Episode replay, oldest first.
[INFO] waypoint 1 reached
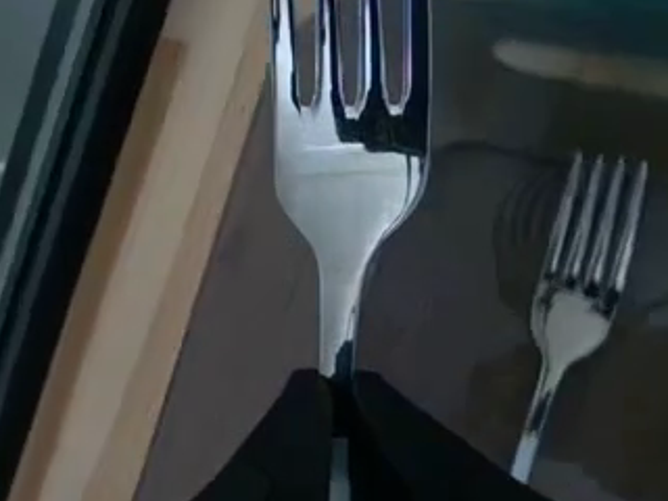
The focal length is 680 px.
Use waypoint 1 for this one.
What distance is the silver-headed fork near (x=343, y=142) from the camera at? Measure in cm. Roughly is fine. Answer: 11
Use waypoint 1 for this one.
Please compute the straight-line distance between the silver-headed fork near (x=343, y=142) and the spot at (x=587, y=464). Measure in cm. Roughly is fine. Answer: 13
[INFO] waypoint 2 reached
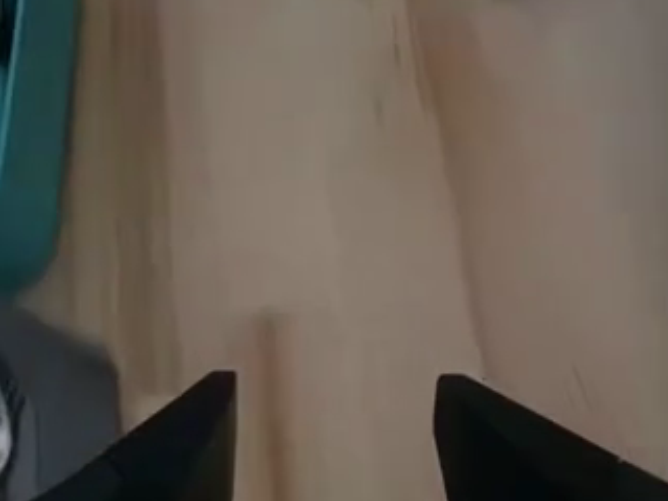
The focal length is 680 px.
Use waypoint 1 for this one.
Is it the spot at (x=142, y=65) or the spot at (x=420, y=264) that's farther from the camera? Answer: spot at (x=142, y=65)
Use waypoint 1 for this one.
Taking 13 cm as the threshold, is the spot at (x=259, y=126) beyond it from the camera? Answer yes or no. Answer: yes
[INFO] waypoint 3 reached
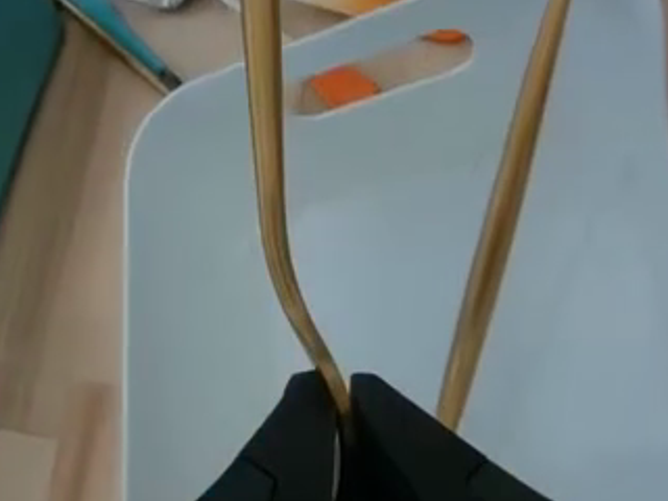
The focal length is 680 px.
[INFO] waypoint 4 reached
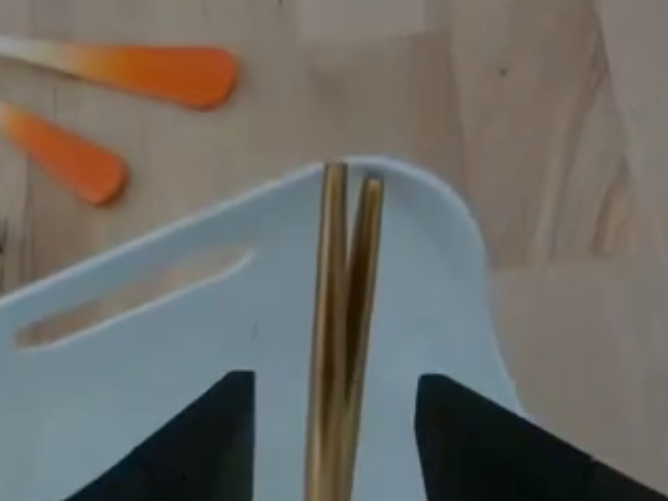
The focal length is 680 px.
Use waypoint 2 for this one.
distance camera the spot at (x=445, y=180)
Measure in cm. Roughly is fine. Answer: 26
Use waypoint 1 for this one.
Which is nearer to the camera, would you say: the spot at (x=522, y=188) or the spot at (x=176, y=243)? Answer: spot at (x=522, y=188)
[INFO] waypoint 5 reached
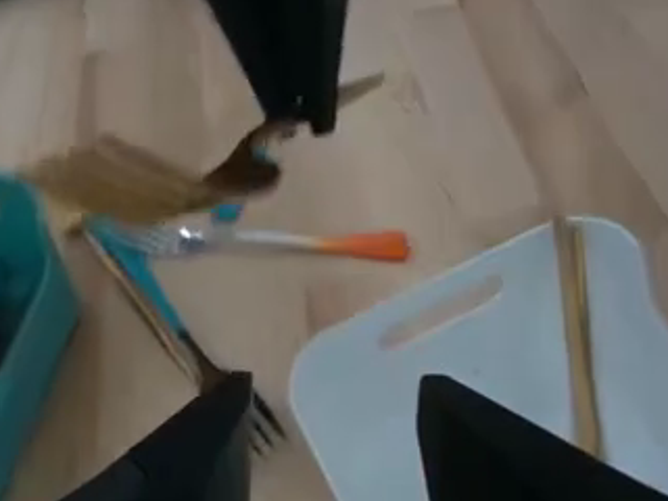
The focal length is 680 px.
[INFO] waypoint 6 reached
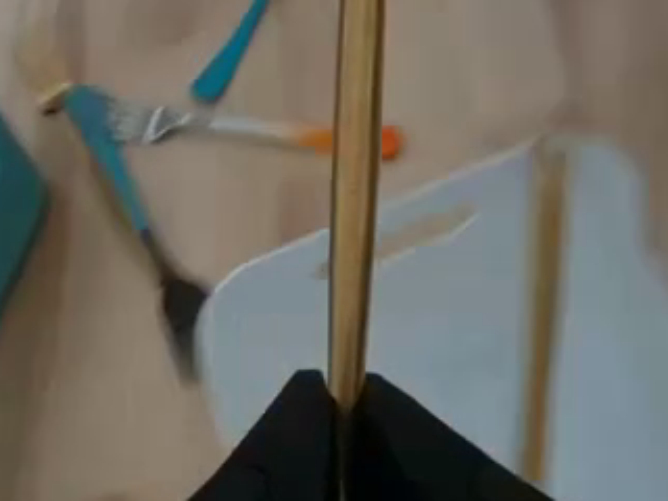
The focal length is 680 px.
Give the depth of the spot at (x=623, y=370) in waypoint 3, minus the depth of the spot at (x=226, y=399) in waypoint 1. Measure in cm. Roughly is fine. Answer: -3
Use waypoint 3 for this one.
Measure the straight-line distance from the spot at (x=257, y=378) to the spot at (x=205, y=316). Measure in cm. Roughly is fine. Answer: 3
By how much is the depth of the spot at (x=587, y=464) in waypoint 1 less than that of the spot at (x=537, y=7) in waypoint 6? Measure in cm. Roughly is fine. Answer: 15
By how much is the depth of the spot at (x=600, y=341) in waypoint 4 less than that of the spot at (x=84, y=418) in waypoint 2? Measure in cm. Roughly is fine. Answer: 6
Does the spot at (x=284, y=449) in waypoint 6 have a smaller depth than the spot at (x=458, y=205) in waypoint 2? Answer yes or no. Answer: yes
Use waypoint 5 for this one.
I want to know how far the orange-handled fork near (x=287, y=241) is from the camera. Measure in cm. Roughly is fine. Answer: 38
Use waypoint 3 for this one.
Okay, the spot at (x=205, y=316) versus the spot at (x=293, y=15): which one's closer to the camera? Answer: spot at (x=205, y=316)
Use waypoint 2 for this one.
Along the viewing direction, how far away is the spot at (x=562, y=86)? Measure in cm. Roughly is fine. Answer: 25
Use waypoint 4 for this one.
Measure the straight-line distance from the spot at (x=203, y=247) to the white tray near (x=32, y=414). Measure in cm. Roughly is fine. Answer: 7
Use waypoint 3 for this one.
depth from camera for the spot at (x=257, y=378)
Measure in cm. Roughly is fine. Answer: 25
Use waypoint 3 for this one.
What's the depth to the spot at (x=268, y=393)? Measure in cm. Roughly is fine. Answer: 25
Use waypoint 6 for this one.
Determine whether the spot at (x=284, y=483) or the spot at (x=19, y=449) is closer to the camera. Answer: spot at (x=284, y=483)
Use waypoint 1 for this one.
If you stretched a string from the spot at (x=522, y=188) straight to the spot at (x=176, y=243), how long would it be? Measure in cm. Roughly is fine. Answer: 13
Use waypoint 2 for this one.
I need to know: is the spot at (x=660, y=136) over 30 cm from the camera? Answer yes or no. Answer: no
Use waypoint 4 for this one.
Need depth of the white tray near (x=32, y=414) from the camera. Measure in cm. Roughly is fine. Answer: 20
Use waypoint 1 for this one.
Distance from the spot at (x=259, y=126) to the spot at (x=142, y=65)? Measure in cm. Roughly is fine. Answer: 6
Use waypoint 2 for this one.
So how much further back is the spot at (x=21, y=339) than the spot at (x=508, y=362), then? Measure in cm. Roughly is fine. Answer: 4
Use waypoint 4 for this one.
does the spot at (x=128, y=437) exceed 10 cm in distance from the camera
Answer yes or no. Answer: yes
